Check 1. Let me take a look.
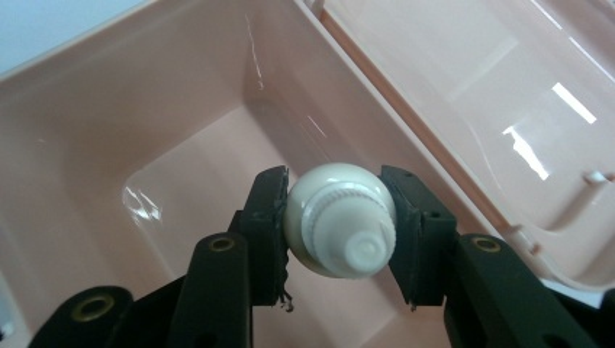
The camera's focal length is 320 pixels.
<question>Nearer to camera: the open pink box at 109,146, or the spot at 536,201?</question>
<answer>the spot at 536,201</answer>
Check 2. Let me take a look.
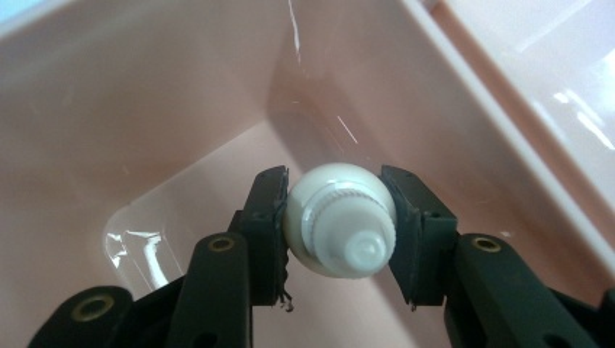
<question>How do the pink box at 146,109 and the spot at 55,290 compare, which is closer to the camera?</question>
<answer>the pink box at 146,109</answer>
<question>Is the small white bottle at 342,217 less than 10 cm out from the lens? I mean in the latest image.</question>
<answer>yes</answer>
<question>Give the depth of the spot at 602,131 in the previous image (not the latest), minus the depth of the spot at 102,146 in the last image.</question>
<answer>5.8 cm</answer>
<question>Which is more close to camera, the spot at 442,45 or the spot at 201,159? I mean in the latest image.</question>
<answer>the spot at 442,45</answer>
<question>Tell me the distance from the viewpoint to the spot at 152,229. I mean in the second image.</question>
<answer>~18.1 cm</answer>
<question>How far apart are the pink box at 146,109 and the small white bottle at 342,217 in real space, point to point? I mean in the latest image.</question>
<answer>~8.8 cm</answer>
